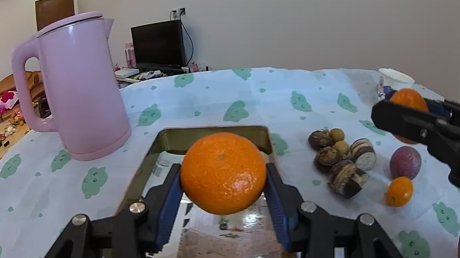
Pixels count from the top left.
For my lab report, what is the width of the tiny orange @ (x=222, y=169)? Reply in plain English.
4 cm
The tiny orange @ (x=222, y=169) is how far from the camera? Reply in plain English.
The depth is 10 cm.
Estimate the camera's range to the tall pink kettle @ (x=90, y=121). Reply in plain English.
About 27 cm from the camera.
